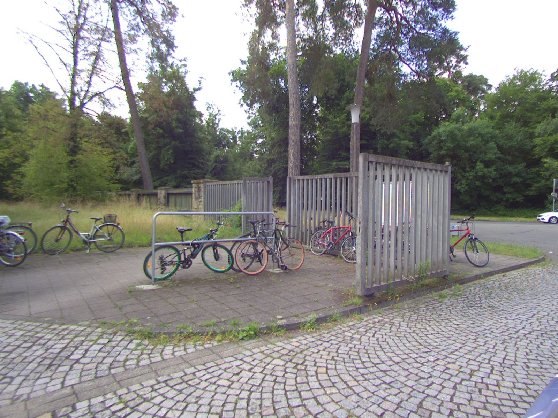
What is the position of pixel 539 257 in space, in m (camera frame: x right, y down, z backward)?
(7.75, 1.38, -10.08)

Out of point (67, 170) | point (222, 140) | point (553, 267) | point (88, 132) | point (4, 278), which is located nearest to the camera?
point (4, 278)

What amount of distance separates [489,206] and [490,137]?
29.6 ft

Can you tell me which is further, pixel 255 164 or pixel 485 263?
pixel 255 164

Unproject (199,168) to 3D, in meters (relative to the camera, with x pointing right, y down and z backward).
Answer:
(-11.43, -5.73, -50.41)

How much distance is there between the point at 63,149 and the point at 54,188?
284 centimetres

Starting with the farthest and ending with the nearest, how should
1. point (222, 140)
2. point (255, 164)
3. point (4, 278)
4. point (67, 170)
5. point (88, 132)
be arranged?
1. point (222, 140)
2. point (255, 164)
3. point (67, 170)
4. point (88, 132)
5. point (4, 278)

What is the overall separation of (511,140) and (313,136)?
79.3ft

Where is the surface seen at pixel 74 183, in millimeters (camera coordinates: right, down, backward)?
(-13387, -1612, -23054)

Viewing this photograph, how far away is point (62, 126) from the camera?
22160mm

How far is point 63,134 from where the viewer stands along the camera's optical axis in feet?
70.0

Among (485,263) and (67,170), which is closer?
(485,263)

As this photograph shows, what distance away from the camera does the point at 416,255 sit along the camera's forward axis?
6.10 meters

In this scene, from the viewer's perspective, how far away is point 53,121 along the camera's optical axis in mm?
21932

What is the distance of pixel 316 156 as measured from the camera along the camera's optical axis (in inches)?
1844

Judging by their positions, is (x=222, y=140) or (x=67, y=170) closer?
(x=67, y=170)

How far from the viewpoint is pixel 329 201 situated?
946cm

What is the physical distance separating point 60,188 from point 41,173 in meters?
1.69

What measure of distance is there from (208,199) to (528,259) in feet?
39.1

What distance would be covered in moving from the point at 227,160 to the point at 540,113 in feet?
133

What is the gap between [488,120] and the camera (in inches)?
1564

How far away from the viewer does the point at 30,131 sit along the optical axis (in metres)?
22.8

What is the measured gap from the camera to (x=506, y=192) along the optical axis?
48.0 m
